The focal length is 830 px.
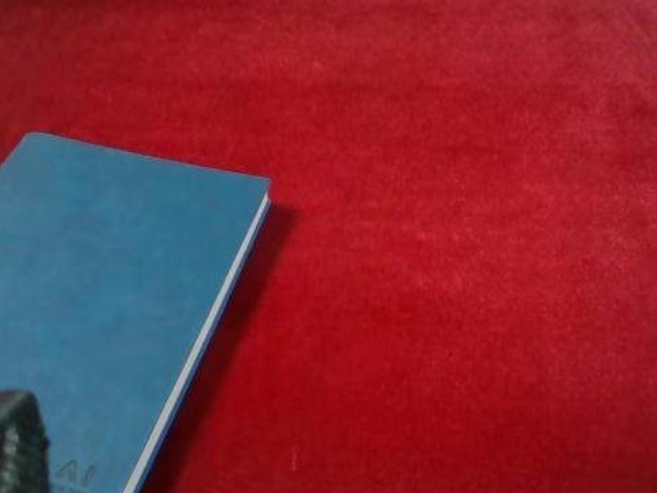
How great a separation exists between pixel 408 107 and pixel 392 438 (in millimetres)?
229

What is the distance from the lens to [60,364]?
0.40m

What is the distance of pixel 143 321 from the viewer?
0.41 metres

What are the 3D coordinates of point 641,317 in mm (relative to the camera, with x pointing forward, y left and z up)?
(427, -159, -36)

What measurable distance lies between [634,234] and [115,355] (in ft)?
0.93

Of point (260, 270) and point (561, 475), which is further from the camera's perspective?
point (260, 270)

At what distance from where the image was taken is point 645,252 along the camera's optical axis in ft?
1.49

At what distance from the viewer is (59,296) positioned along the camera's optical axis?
421 mm

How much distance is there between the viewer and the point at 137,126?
0.53m

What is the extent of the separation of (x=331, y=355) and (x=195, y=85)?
0.23 metres

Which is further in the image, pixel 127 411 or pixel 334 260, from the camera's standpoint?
pixel 334 260

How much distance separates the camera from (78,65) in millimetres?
564

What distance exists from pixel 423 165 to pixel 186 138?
14.7 cm

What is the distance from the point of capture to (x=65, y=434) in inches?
14.71

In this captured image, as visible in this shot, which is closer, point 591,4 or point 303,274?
point 303,274

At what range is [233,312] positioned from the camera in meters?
0.43

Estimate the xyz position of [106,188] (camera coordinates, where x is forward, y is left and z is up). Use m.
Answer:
(0.467, 0.124, 0.033)
